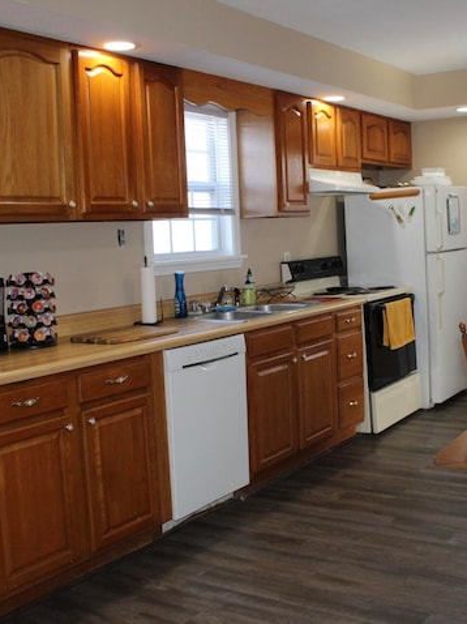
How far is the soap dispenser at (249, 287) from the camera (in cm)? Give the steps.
Opposite edges: (248, 268), (248, 305)
Physical size ≈ 22.8 cm
Apparent size = 305 − 268 = 37 px
Focal length ≈ 800 px
Depth = focal length × physical size / apparent size = 800 × 22.8 / 37 = 493.0 cm
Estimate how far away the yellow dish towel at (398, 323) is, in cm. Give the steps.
Opposite edges: (395, 300), (400, 348)
Physical size ≈ 32.7 cm
Apparent size = √((400 − 395)² + (348 − 300)²) = 48 px
Depth = focal length × physical size / apparent size = 800 × 32.7 / 48 = 545.0 cm
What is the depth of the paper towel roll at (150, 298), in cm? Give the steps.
Opposite edges: (148, 265), (149, 324)
Physical size ≈ 29.3 cm
Apparent size = √((149 − 148)² + (324 − 265)²) = 59 px
Depth = focal length × physical size / apparent size = 800 × 29.3 / 59 = 397.3 cm
